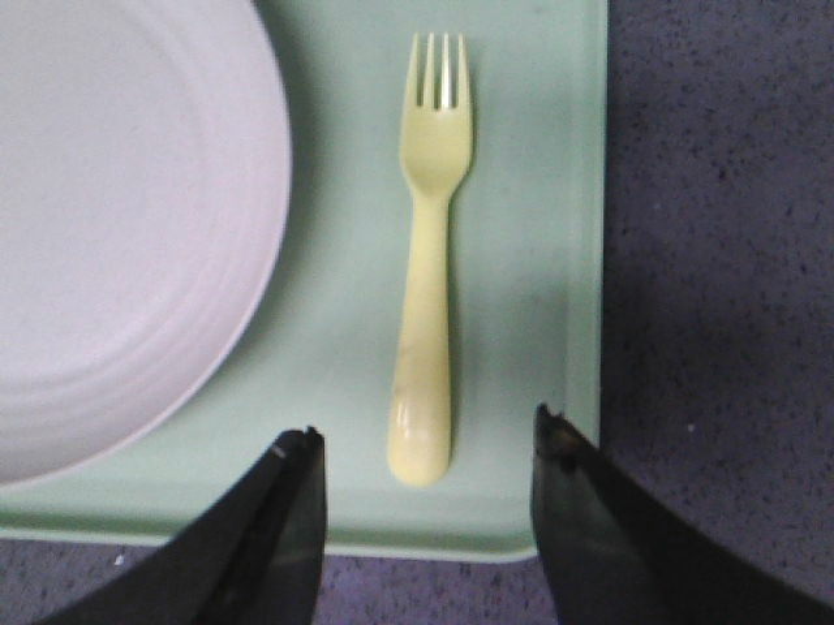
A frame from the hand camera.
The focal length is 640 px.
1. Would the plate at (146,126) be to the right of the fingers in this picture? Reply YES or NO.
NO
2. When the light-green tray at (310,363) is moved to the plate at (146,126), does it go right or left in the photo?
Left
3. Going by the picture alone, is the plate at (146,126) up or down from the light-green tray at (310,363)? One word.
Up
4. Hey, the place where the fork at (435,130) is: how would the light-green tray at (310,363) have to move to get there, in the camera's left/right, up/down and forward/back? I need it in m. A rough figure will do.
Right 0.05 m, up 0.08 m and back 0.01 m
